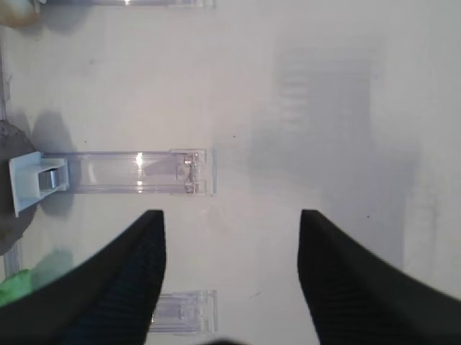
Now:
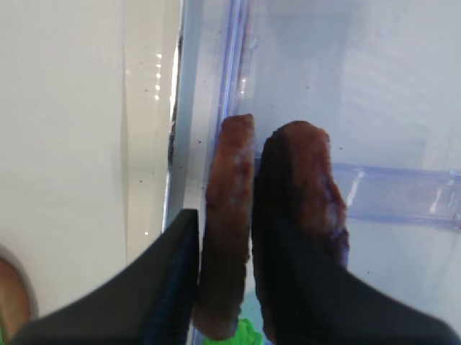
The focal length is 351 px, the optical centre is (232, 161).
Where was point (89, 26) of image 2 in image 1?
out of view
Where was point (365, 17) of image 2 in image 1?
[77, 56]
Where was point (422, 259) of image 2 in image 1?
[171, 222]
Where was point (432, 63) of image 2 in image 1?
[131, 80]
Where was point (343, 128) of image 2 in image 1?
[83, 129]
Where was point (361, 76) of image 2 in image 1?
[85, 93]
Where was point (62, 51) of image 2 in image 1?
out of view
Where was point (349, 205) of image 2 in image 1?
[102, 183]
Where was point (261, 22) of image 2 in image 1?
[12, 67]
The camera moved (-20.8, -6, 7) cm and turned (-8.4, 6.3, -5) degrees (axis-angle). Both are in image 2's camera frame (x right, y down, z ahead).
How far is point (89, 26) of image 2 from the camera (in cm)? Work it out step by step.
In image 1: out of view, so can't triangulate
Estimated depth ≈ 16.6 cm
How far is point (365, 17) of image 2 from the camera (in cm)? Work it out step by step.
In image 1: (77, 56)
Lens distortion: small
Corrected for the turn = (77, 56) rotated by (8.4, -6.3, 5) degrees = (30, -28)
Disparity in x = 30 - 365 = -335 px
Pixels from centre = 30 - 232 = -202 px
Depth = (focal length * move right - pixels from centre * move ahead) / disparity = (351 * (-20.8) - (-202) * 7) / (-335) = (-7300.8 - (-1414)) / (-335) = -5886.8 / (-335) = 17.6 cm
